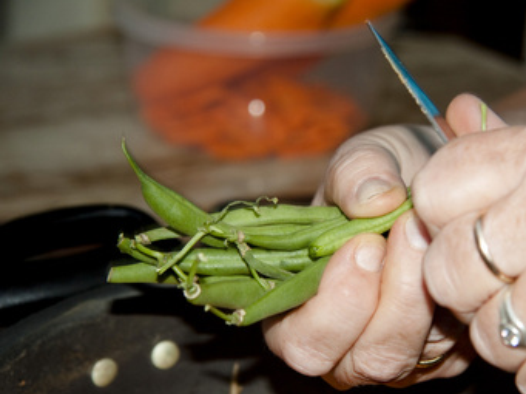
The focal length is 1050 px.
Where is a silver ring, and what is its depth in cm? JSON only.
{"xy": [488, 254], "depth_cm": 28.7}
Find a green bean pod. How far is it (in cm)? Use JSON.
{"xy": [238, 263], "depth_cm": 34.2}
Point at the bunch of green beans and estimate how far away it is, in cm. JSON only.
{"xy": [238, 249], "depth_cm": 34.3}
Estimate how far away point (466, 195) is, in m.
0.291
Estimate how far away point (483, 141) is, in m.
0.292
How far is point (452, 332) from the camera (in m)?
0.363
